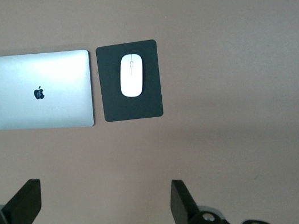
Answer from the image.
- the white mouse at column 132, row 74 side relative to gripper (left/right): right
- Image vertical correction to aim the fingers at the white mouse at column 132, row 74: up
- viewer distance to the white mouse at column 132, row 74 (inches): 23.0
